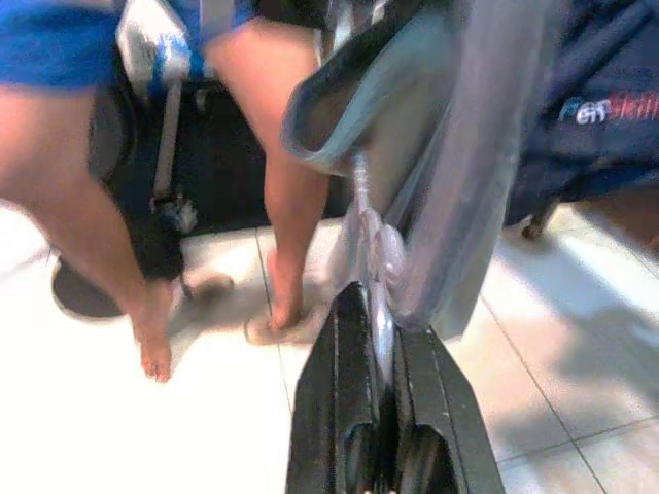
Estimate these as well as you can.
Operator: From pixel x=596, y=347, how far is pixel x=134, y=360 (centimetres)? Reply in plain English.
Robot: The distance is about 101.1 cm.
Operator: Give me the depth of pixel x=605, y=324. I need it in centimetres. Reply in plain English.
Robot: About 96.4 cm from the camera.
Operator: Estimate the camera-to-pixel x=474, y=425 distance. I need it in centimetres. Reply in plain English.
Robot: Roughly 6.7 cm from the viewpoint.
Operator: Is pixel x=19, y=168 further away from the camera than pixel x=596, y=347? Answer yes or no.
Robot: no
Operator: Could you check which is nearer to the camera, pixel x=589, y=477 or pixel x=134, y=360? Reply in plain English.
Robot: Pixel x=589, y=477, by the look of it.
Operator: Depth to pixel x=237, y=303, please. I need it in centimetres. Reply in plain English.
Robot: Looks like 96.6 cm.
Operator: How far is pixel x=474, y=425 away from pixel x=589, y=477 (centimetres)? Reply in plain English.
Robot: Somewhere around 90.2 cm.
